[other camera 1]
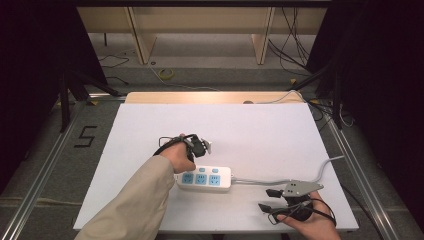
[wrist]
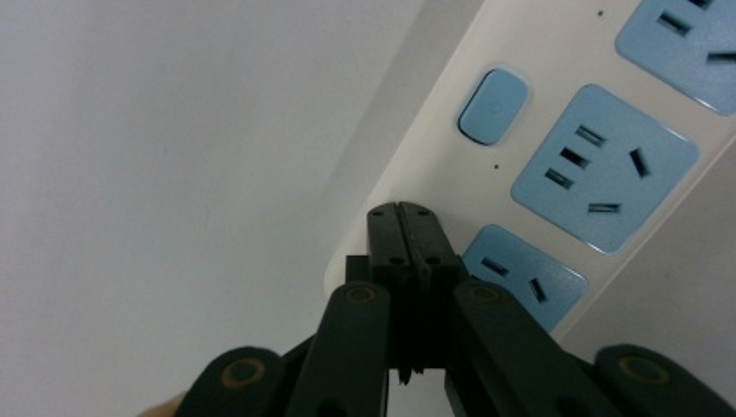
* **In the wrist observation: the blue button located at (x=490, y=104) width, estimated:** 12 mm
